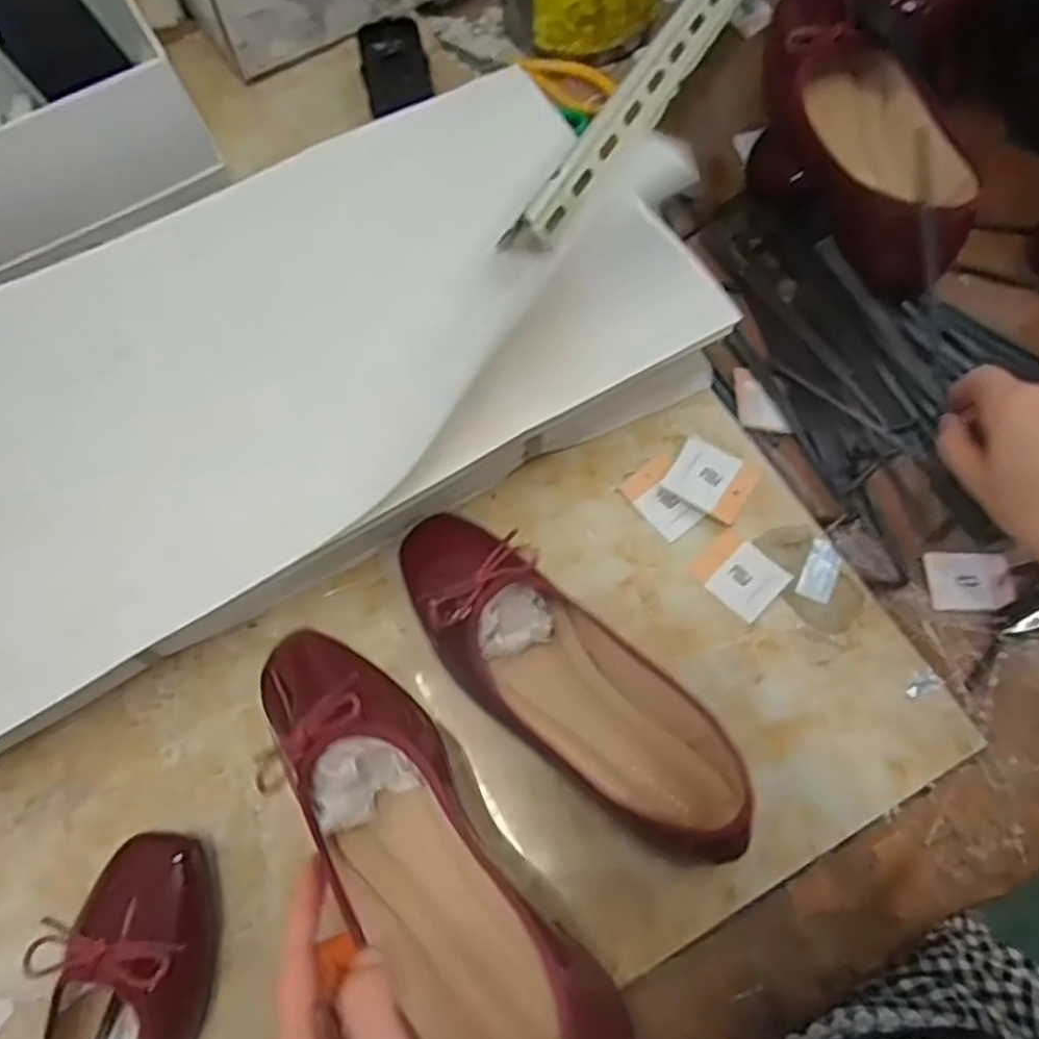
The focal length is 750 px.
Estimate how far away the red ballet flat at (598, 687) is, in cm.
41.9
